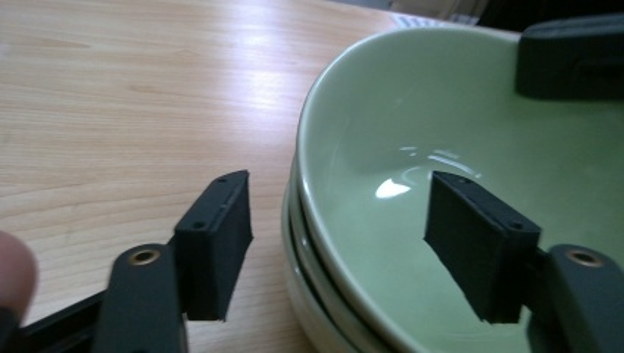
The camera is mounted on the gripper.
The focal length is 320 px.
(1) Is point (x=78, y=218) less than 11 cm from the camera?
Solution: no
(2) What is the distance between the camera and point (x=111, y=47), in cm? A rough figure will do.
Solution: 26 cm
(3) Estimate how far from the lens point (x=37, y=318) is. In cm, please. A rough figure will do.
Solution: 13 cm
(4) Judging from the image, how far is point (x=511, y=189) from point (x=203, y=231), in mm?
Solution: 136 mm
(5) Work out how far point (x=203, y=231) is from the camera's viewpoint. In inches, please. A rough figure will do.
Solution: 3 in
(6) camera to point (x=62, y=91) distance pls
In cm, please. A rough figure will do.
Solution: 22 cm
